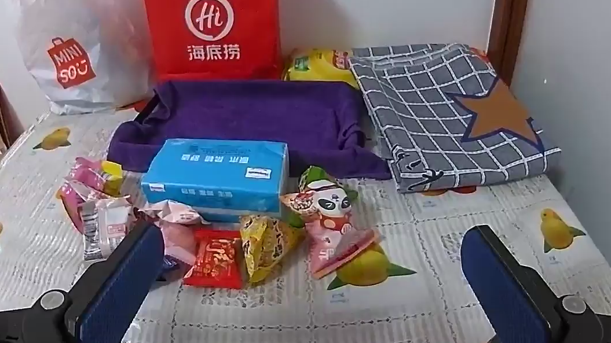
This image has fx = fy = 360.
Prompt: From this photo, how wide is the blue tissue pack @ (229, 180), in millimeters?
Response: Somewhere near 94 millimeters.

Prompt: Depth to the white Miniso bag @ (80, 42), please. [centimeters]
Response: 51.3 centimeters.

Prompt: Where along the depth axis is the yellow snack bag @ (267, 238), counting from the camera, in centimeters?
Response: 31.2 centimeters, roughly.

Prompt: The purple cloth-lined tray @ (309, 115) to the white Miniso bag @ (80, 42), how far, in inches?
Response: Looks like 16.6 inches.

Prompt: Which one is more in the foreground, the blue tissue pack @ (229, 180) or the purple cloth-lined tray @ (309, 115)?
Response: It's the blue tissue pack.

